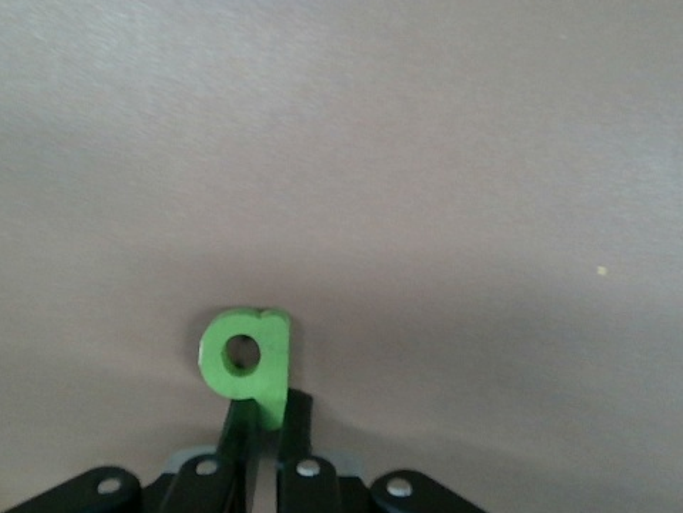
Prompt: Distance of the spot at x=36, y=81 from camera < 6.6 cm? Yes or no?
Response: no

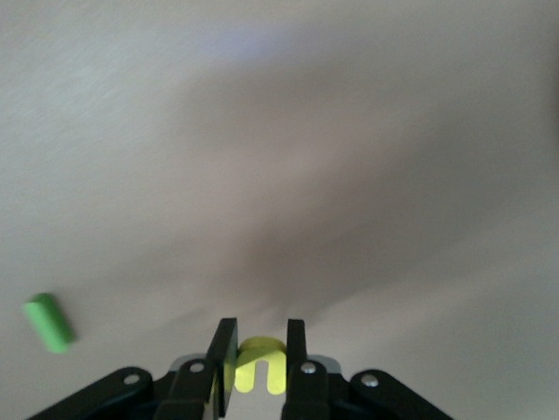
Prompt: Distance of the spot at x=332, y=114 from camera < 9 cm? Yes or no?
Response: no

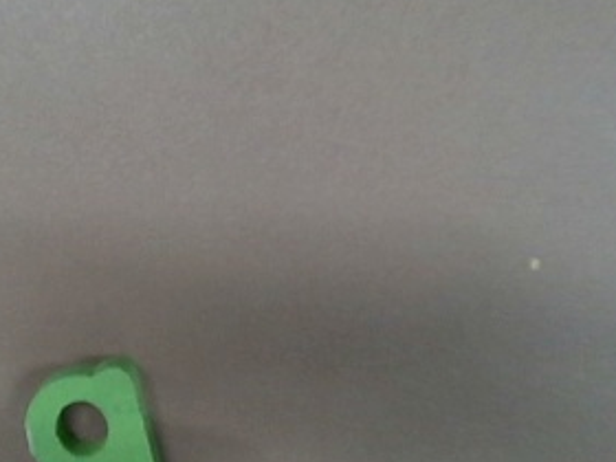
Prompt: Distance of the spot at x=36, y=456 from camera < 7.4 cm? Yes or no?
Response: no

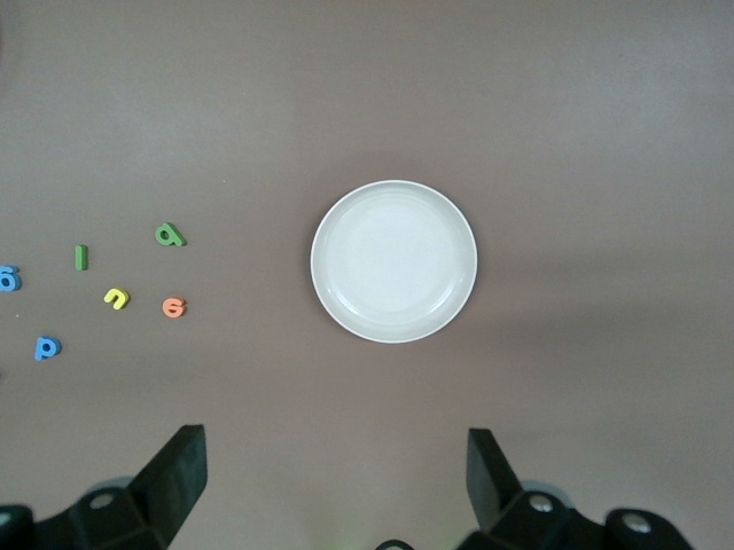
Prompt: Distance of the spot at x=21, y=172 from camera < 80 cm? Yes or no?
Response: yes

